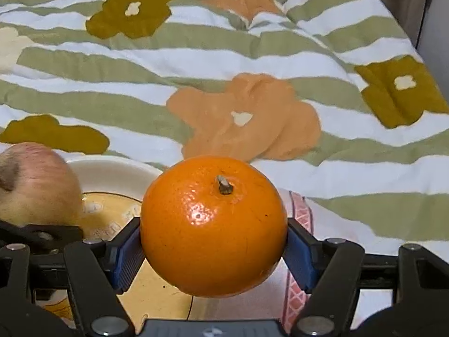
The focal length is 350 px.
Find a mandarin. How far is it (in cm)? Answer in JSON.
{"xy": [212, 215], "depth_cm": 11.1}
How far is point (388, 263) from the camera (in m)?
0.087
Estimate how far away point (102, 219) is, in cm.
26.5
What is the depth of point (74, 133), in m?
0.605
